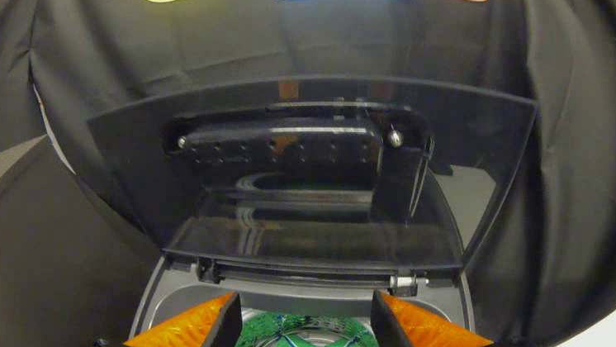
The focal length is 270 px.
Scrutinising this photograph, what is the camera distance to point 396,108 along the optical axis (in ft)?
0.503

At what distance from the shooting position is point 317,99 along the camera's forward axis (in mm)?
157

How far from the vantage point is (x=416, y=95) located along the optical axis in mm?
146

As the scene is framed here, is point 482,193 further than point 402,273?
No

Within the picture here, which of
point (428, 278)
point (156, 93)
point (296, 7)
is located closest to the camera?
point (428, 278)

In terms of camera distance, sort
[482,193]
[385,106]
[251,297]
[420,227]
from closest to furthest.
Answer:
1. [385,106]
2. [482,193]
3. [420,227]
4. [251,297]

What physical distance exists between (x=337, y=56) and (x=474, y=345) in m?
0.709

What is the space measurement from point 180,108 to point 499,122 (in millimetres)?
218

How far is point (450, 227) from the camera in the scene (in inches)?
8.09

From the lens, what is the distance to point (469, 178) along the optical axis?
6.87 inches

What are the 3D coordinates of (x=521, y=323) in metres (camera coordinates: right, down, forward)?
(0.660, 0.507, 0.498)

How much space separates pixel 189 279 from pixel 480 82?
2.993 feet

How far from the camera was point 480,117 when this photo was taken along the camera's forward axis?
146 mm

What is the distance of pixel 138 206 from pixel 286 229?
0.522 ft

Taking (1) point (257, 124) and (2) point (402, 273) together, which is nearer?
(1) point (257, 124)

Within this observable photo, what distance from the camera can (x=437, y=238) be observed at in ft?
0.706

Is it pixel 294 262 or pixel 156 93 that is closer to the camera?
pixel 294 262

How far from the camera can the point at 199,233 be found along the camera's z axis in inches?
10.05

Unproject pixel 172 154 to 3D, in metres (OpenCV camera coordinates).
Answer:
(-0.107, -0.019, 0.197)

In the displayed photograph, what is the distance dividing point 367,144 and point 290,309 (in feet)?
0.773

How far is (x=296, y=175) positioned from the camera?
0.621 ft

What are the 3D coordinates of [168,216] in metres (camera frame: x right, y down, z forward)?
(-0.140, 0.047, 0.244)

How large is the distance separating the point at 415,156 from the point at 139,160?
0.725 feet
